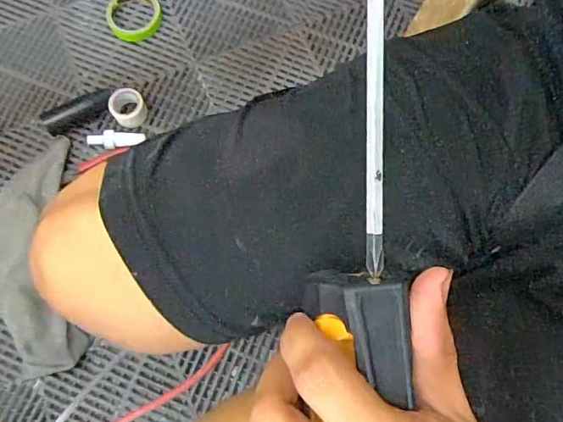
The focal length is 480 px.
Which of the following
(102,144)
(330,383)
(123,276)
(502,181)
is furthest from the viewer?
(102,144)

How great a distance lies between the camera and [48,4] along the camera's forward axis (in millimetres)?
877

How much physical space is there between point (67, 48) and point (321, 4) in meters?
0.463

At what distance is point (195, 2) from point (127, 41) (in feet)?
0.467

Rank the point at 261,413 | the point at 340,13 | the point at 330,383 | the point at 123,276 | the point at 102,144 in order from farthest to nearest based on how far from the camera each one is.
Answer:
1. the point at 340,13
2. the point at 102,144
3. the point at 123,276
4. the point at 261,413
5. the point at 330,383

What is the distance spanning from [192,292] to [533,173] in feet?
0.753

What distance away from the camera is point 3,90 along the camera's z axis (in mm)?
825

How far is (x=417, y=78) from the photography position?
339mm

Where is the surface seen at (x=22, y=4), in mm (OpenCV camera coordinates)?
(-476, -379, 879)

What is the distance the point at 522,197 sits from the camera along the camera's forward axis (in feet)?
0.999

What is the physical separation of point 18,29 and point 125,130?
29.3 cm

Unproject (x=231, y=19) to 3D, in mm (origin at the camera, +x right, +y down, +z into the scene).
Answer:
(-90, -346, 867)

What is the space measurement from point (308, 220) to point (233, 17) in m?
0.727

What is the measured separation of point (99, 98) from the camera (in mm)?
807

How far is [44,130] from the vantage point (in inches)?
31.76

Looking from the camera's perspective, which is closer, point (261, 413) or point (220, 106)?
point (261, 413)

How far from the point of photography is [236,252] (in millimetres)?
235

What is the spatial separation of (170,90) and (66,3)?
0.269 m

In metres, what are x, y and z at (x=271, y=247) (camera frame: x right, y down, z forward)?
(-0.005, 0.018, 0.238)

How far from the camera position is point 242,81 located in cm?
83.8

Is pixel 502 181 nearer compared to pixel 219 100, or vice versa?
pixel 502 181

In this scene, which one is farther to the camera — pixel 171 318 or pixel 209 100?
pixel 209 100

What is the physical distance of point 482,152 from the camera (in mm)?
323
